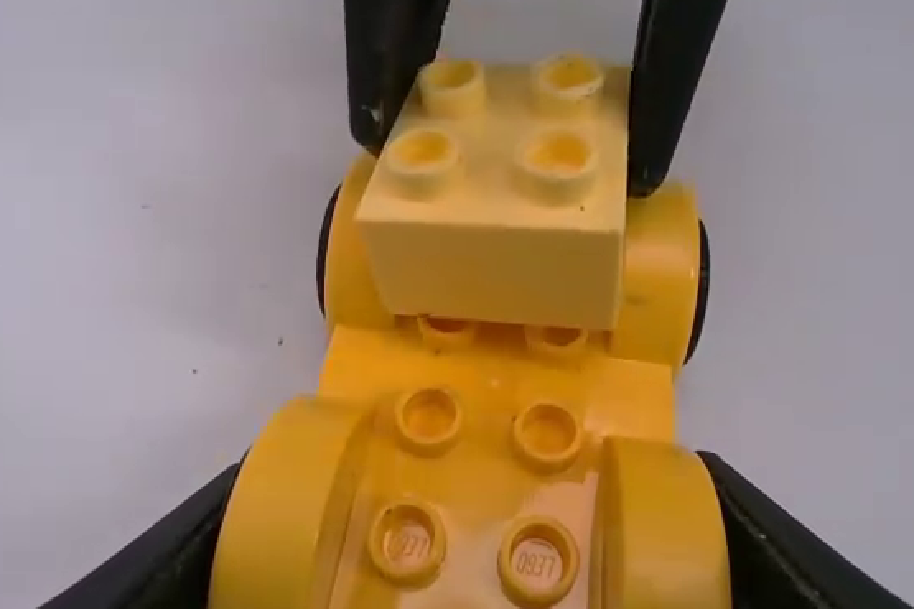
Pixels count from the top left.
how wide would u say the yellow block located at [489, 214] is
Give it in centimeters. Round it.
3 cm
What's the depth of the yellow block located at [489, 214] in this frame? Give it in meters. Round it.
0.08 m
